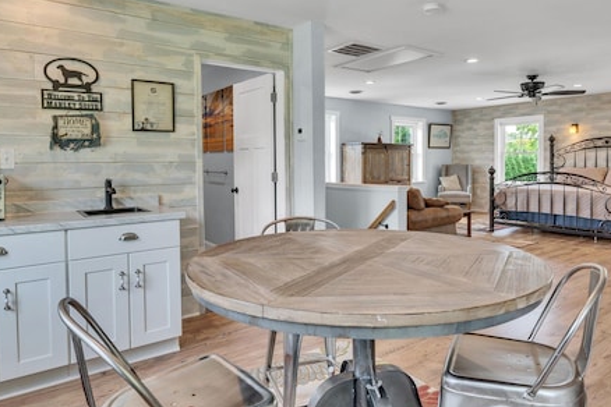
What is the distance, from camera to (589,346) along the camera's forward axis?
4.42 ft

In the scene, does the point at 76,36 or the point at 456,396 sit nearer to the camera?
the point at 456,396

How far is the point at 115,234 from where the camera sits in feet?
8.66

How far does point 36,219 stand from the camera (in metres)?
2.55

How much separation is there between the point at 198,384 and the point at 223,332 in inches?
77.7

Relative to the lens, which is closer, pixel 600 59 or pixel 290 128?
pixel 290 128

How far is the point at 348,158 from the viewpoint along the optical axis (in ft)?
26.0

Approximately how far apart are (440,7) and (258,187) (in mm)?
2192

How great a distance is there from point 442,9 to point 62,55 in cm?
267

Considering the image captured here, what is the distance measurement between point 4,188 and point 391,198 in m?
3.12

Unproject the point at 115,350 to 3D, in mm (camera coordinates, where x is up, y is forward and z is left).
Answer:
(-352, 1128, 456)

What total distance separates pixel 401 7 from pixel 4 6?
259 centimetres

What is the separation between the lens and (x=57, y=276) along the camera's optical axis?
2.48 m

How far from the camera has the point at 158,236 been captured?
2790 millimetres

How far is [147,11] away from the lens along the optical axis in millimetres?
3130

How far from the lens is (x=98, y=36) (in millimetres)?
2975

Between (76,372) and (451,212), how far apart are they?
438 centimetres

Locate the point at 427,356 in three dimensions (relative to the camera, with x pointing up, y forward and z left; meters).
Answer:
(-0.92, 2.70, -0.75)

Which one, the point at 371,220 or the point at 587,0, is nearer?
the point at 587,0

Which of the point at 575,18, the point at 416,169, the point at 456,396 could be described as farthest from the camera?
the point at 416,169

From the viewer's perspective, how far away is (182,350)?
296 centimetres

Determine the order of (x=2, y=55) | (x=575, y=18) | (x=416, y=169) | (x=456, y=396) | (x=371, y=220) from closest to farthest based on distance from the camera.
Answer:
(x=456, y=396) < (x=2, y=55) < (x=575, y=18) < (x=371, y=220) < (x=416, y=169)

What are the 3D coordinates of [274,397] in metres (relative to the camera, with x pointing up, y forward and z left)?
(-0.50, 1.19, 0.08)
